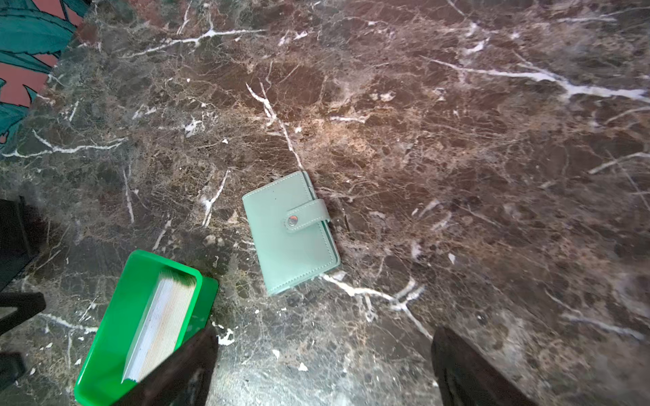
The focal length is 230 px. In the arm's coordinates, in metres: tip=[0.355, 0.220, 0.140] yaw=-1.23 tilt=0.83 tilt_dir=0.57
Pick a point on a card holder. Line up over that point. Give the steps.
Card holder: at (290, 232)
Where the gripper would land: (352, 316)
Offset right in the picture ≈ -0.058 m
Offset up in the picture ≈ 0.074 m
Picture right, in the arm's axes = (cos(yaw), sin(yaw)) = (cos(-1.23), sin(-1.23)) = (0.334, -0.942)
Picture up, in the arm's axes = (-sin(yaw), cos(yaw)) = (0.942, 0.334)
Move = offset right × picture right + offset up × picture up = -0.058 × (0.334, -0.942) + 0.074 × (0.942, 0.334) = (0.050, 0.079) m
Target = tip + move = (0.355, 0.220) + (0.050, 0.079) = (0.405, 0.299) m
Distance to move = √(0.050² + 0.079²) = 0.093 m
Lined up before the move (within 0.02 m)? 0.093 ≥ 0.02, so no
